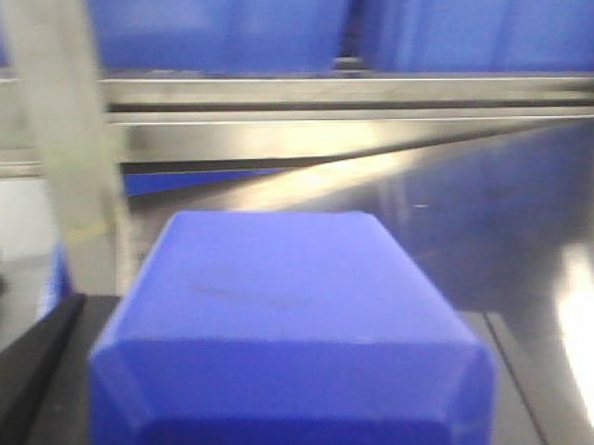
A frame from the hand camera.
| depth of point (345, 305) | 8 centimeters |
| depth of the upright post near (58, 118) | 55 centimeters |
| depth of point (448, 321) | 8 centimeters |
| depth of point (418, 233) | 54 centimeters |
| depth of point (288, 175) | 63 centimeters |
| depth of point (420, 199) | 58 centimeters |
